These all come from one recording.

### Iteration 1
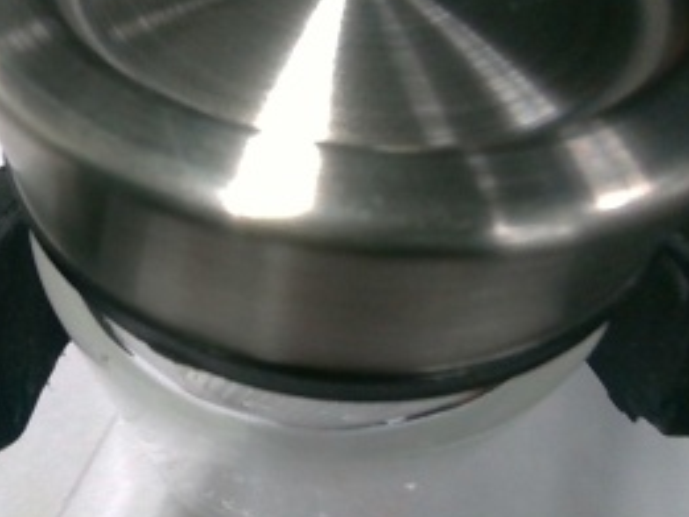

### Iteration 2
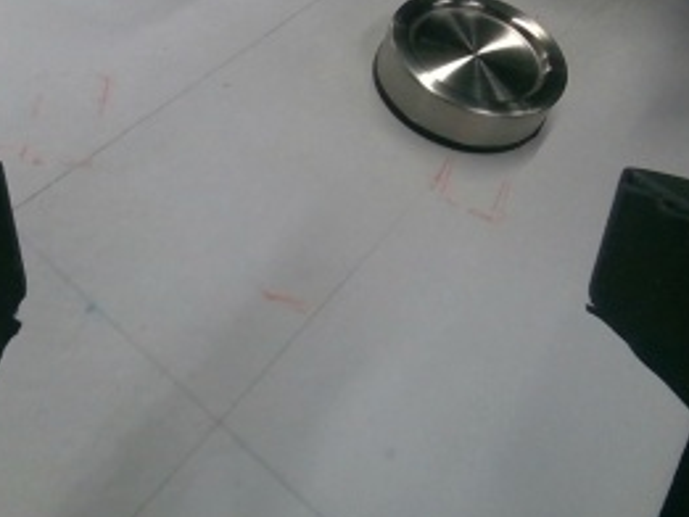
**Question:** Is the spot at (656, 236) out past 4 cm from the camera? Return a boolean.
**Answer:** true

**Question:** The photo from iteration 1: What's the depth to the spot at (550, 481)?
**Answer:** 19.9 cm

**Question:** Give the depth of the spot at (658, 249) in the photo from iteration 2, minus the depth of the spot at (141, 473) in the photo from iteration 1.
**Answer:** -9.1 cm

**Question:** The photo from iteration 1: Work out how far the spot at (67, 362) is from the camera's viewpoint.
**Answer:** 18.4 cm

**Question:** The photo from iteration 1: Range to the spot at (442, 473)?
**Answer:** 19.2 cm

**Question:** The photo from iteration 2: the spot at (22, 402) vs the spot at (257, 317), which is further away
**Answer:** the spot at (257, 317)

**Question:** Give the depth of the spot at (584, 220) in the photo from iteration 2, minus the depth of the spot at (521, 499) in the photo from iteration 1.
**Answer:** 3.0 cm

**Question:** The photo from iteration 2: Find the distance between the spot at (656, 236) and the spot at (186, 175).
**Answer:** 14.7 cm

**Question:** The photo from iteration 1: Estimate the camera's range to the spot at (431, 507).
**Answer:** 18.5 cm

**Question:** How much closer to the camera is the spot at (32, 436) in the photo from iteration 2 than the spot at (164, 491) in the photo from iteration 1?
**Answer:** 3.1 cm

